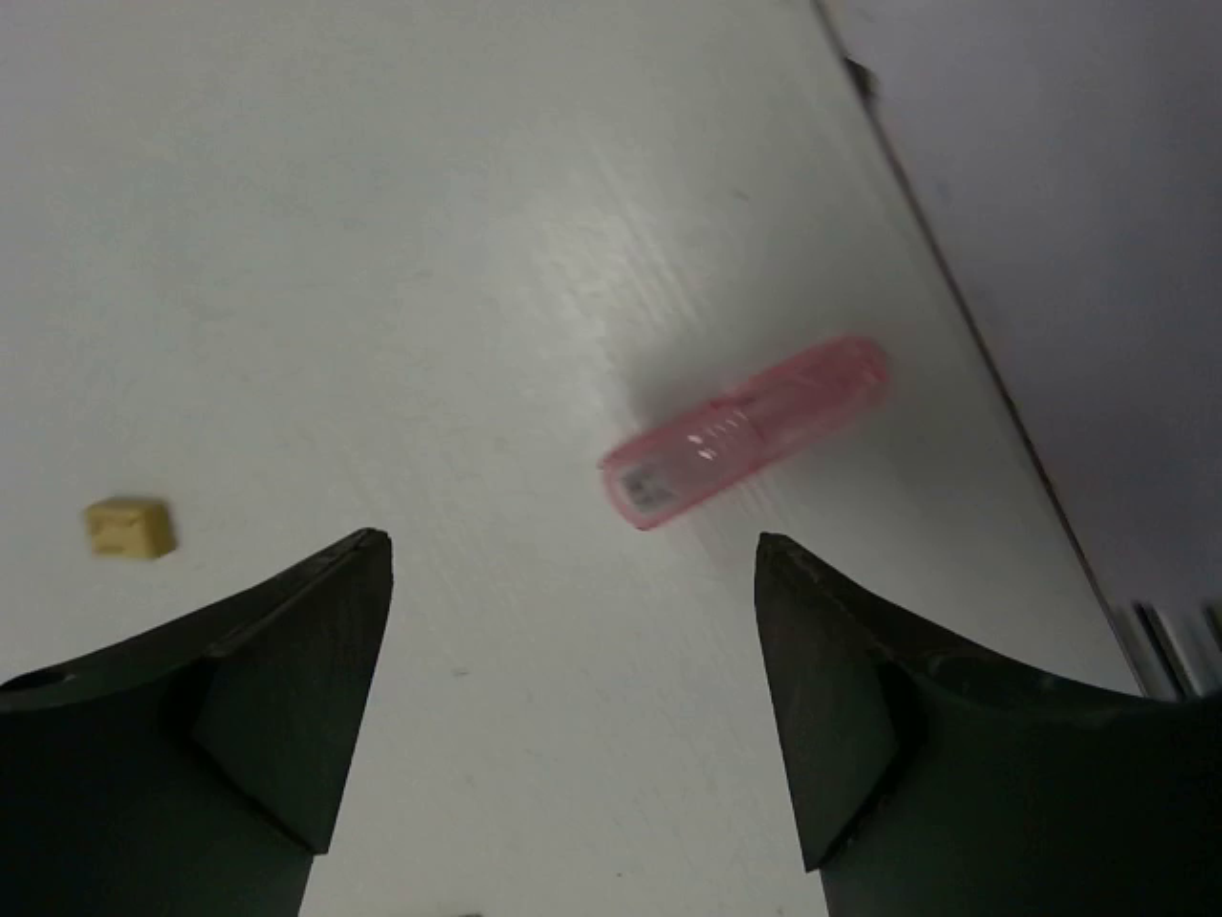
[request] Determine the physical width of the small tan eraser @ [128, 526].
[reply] 2.4 centimetres.
